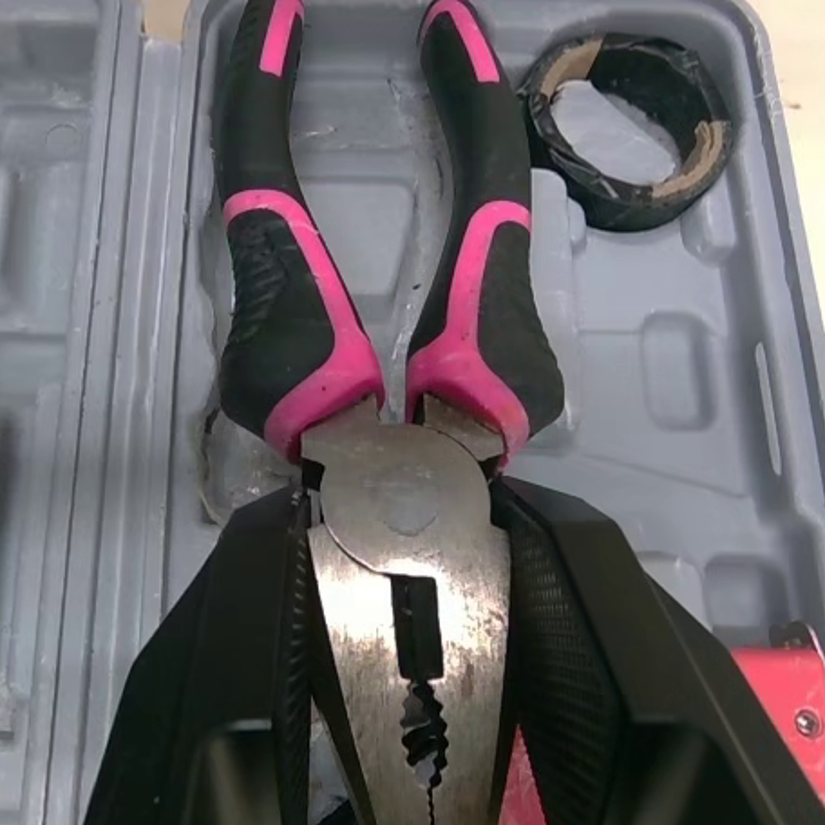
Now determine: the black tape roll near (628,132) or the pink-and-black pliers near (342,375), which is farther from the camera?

the black tape roll

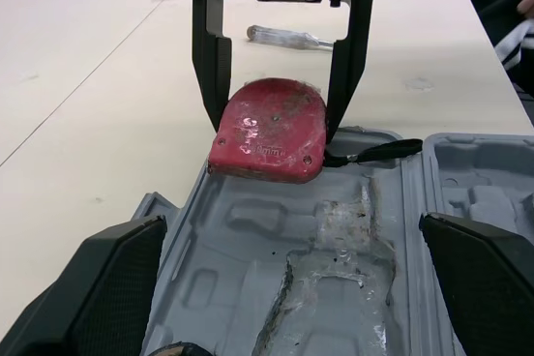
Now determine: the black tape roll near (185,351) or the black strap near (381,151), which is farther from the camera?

the black strap

